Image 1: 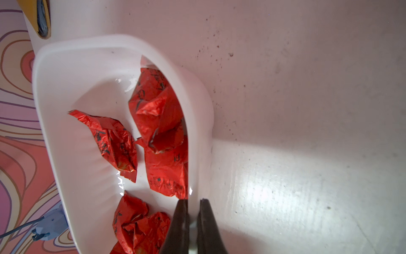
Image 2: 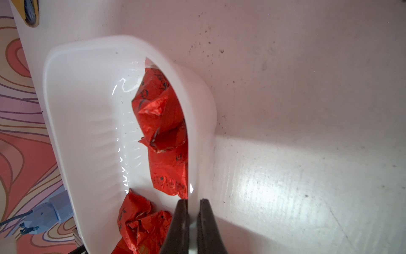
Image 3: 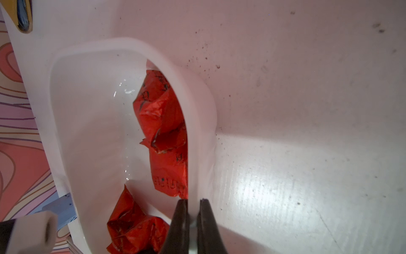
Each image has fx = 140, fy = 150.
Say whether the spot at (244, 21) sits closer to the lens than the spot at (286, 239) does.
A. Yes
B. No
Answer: A
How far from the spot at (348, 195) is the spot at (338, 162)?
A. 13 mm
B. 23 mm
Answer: B
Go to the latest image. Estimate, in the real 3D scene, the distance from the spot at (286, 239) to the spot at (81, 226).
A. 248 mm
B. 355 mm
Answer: A
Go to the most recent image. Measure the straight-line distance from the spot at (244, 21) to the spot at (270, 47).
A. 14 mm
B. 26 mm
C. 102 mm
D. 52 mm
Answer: B
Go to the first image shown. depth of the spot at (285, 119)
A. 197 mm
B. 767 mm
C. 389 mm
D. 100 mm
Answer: D
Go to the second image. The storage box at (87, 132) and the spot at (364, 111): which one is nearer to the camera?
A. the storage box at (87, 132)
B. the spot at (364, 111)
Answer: B
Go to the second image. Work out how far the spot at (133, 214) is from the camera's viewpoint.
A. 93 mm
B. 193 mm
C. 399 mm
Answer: B
